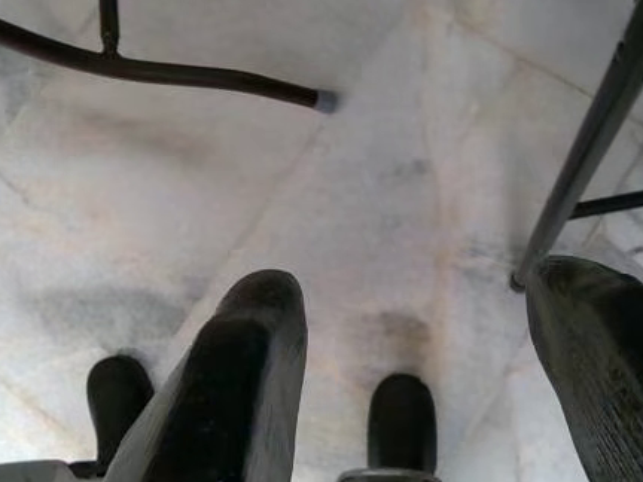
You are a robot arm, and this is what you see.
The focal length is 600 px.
Checking: how far is the point at [448, 286] from my camera right now? (Unit: m)
It's 0.655 metres away.
the point at [9, 351] further than 0.4 metres from cam
yes
Quick one: depth of the point at [261, 127]? (Unit: m)
About 0.706 metres from the camera.
distance from camera to the point at [177, 275]? (Unit: m)
I'd estimate 0.695 metres.
Say the depth of the point at [310, 3]. (Unit: m)
Depth: 0.720 metres.
How far away does the point at [9, 377] sit from the point where this was shot? (Unit: m)
It's about 0.708 metres away.
Depth of the point at [304, 15] from the viewer? (Unit: m)
Estimated at 0.719 metres.
